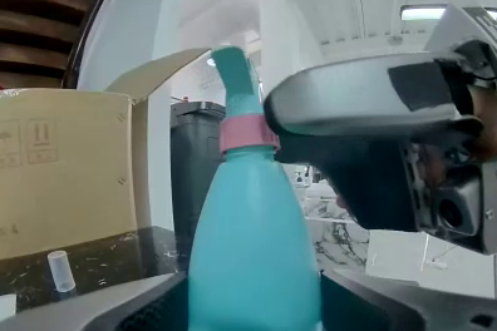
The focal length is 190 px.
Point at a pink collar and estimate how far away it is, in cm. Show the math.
Position in the image: (246, 133)
Opposite edges: (220, 135), (273, 131)
Size in pixels = √((273 − 220)² + (135 − 131)²) = 53 px
Real size ≈ 1.8 cm
Distance from the camera = focal length × real size / size in pixels = 190 × 1.8 / 53 = 6.5 cm
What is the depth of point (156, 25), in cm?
56.9
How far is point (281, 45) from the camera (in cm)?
117.3
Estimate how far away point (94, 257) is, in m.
0.239
